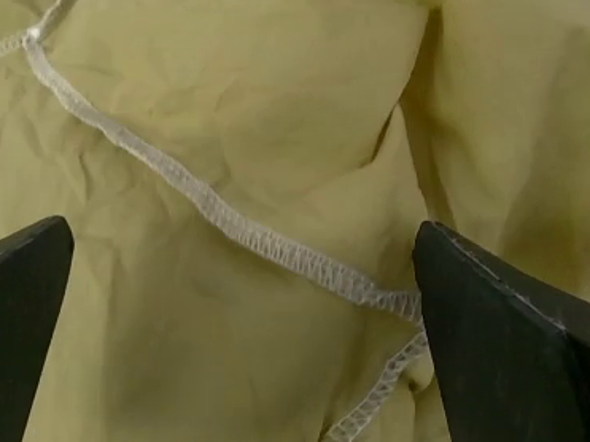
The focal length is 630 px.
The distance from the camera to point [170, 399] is 16.8 centimeters.
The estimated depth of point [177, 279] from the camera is 17.4 centimeters.
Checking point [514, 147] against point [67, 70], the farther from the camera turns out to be point [67, 70].
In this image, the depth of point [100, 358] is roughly 17.1 centimeters.
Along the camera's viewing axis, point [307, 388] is 16.6 centimeters out.
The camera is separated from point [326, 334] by 16.7 centimeters.
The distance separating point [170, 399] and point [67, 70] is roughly 11.2 centimeters.
